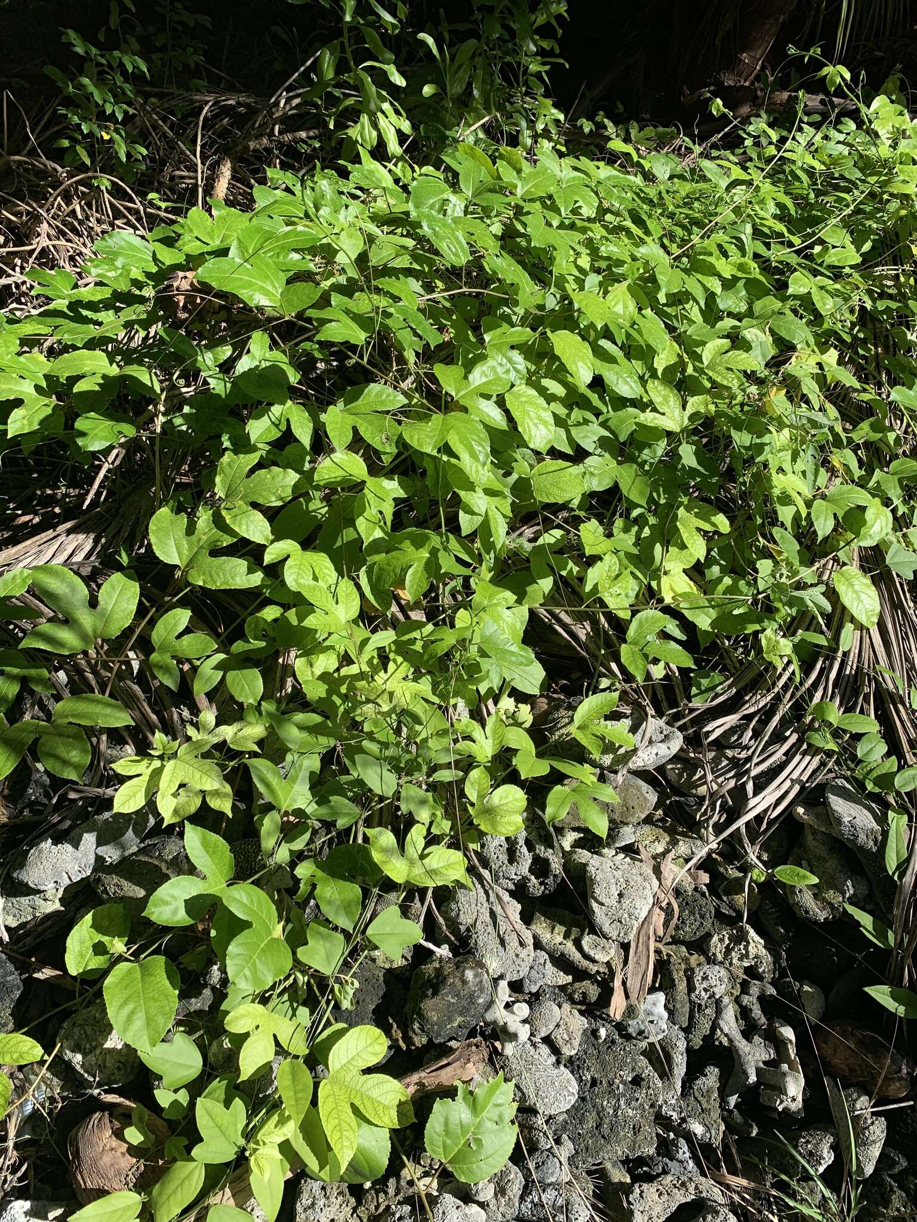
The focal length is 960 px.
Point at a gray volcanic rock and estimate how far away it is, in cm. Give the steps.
Location: (613, 1101)
Edge pixels: (612, 1031), (613, 1159)
Apparent span = √((613 − 612)² + (1159 − 1031)²) = 128 px
Physical span ≈ 15.9 cm
Depth = focal length × physical span ÷ apparent span = 960 × 15.9 ÷ 128 = 119.2 cm
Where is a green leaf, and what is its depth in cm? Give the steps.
Location: (359, 1091)
Edge pixels: (345, 1165), (366, 1025)
Apparent span = √((366 − 345)² + (1165 − 1025)²) = 142 px
Physical span ≈ 14.2 cm
Depth = focal length × physical span ÷ apparent span = 960 × 14.2 ÷ 142 = 96.0 cm
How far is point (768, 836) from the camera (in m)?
1.43
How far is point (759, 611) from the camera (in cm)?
139.0
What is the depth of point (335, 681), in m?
1.14
